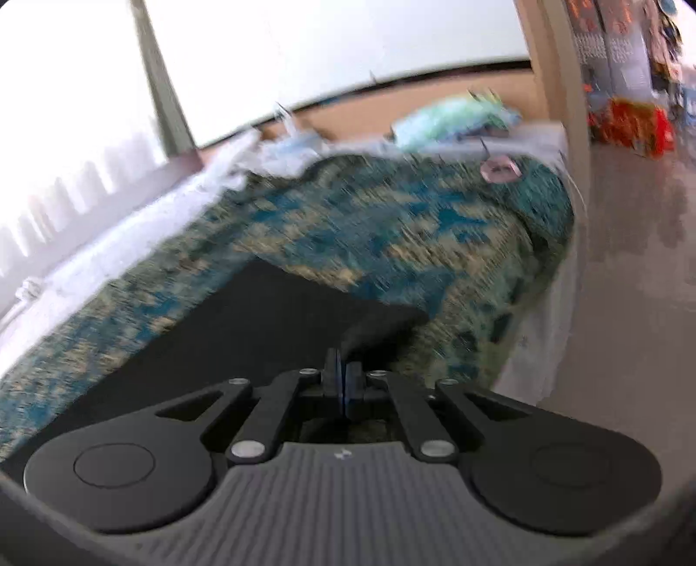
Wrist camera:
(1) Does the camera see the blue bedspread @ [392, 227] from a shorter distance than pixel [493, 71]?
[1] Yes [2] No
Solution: 1
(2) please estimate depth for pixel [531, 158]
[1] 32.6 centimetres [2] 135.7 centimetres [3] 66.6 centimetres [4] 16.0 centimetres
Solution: 1
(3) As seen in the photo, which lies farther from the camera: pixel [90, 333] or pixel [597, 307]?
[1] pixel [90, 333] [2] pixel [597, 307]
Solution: 2
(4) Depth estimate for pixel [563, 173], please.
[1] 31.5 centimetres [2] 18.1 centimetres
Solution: 1
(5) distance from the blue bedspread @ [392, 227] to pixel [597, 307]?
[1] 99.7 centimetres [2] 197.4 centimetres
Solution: 1
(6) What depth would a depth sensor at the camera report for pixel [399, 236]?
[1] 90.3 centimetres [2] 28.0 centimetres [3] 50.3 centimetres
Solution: 2
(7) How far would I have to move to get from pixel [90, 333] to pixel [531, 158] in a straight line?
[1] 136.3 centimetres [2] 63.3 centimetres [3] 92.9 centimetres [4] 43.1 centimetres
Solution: 2
